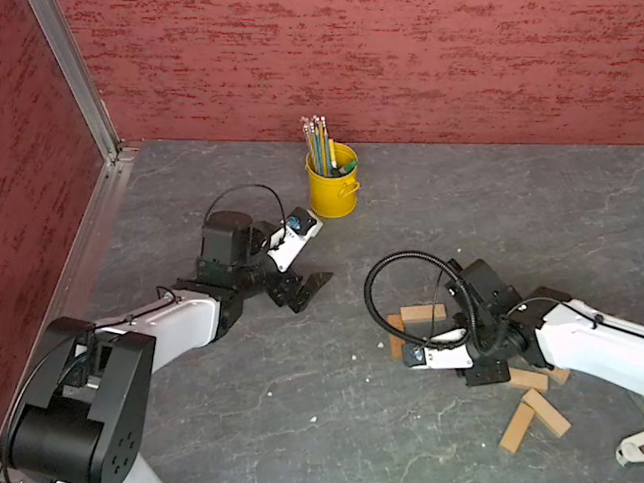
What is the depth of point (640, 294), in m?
1.022
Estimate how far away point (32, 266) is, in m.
1.000
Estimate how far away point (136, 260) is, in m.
1.054
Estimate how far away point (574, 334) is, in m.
0.592
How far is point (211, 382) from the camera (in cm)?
91.0
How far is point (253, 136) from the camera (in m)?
1.265
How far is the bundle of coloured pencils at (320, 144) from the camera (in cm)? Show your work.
Endpoints: (315, 114), (326, 175)
Actual span ≈ 11.3 cm
Span in the image = √((326 - 315)² + (175 - 114)²) = 62 px
Focal length ≈ 580 px
Depth = focal length × actual span / span in the image = 580 × 11.3 / 62 = 105.7 cm
